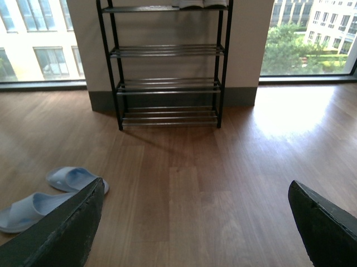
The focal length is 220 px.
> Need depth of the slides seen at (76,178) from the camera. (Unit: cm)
80.3 centimetres
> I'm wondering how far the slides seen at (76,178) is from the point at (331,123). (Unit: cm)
125.5 centimetres
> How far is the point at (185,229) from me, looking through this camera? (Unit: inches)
25.4 inches
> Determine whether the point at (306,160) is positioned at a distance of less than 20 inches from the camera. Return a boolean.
false
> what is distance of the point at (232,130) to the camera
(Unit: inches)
43.1 inches
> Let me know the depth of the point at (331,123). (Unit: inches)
45.8 inches
